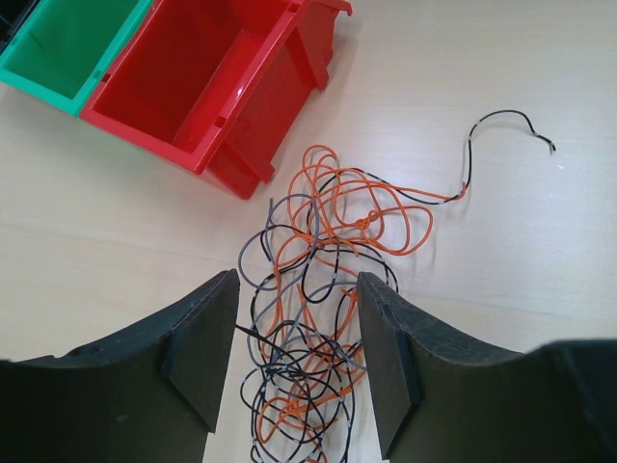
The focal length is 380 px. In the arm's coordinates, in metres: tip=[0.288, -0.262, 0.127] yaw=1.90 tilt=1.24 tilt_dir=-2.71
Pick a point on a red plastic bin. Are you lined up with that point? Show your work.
Red plastic bin: at (208, 87)
Spot straight below the gripper: (353, 313)
Gap right in the picture ≈ -0.119 m
Gap up in the picture ≈ 0.205 m
Picture right, in the arm's axes = (cos(yaw), sin(yaw)) = (cos(1.90), sin(1.90)) = (-0.323, 0.946)
Picture up, in the arm's axes = (-sin(yaw), cos(yaw)) = (-0.946, -0.323)
Move = gap right × picture right + gap up × picture up = -0.119 × (-0.323, 0.946) + 0.205 × (-0.946, -0.323) = (-0.155, -0.179) m
Goal = tip + move = (0.288, -0.262) + (-0.155, -0.179) = (0.133, -0.441) m
Distance to move = √((-0.155)² + (-0.179)²) = 0.237 m
Lined up (within 0.02 m)? 0.237 ≥ 0.02, so no
